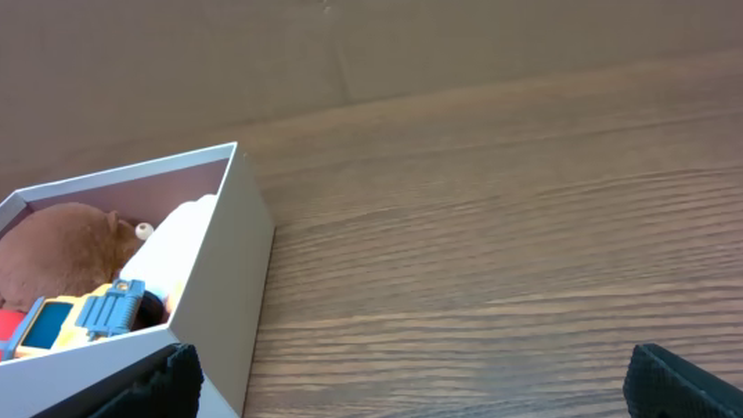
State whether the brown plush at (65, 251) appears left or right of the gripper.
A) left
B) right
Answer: A)
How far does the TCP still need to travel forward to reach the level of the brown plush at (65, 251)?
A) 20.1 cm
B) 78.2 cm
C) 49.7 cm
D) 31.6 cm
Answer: A)
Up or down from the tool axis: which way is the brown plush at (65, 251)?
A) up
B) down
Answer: B)
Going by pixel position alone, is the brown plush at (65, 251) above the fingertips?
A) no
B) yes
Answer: B)
